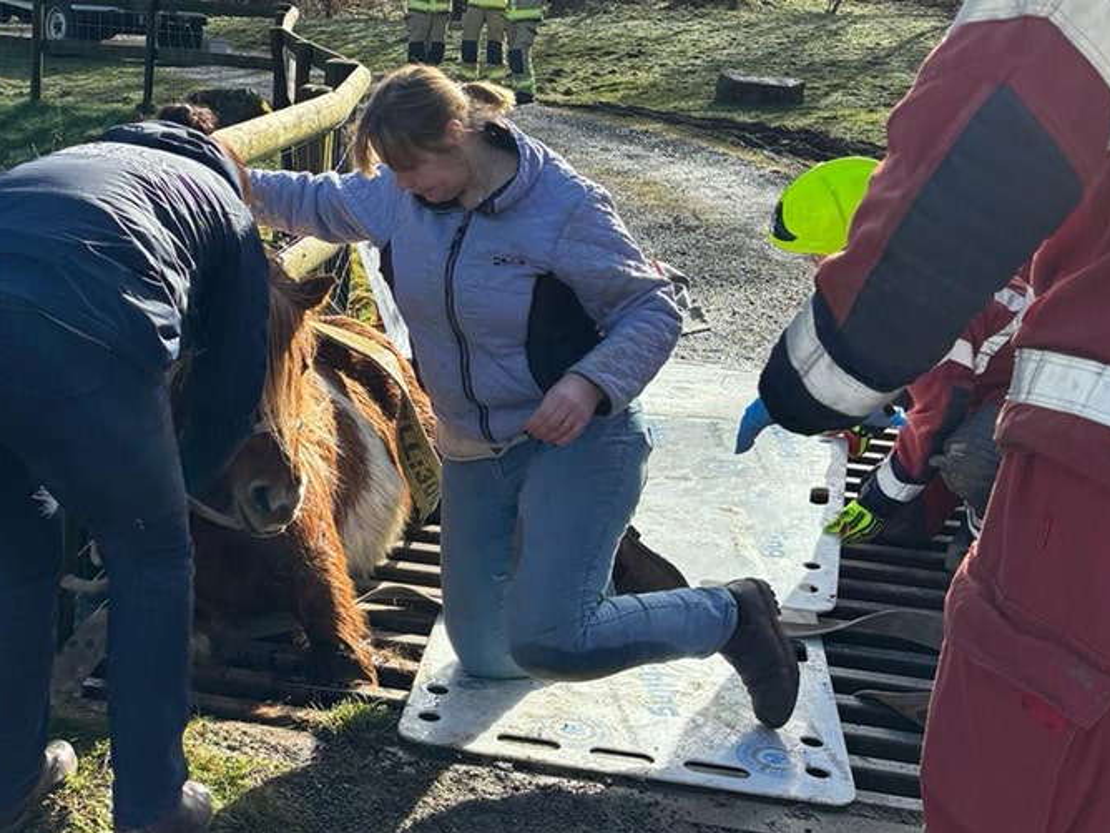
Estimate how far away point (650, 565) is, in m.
4.070
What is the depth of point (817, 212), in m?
3.455
